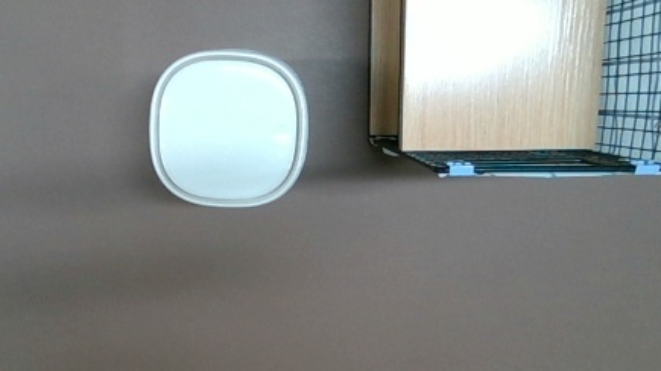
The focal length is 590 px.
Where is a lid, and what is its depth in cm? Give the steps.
Location: (228, 117)
Opposite edges: (228, 50), (228, 206)
Span in the image = 206 - 50 = 156 px
Physical span: about 12.9 cm
Distance from the camera = focal length * physical span / span in the image = 590 * 12.9 / 156 = 48.8 cm
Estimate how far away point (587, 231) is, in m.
0.644
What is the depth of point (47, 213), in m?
0.645
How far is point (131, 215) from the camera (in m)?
0.644
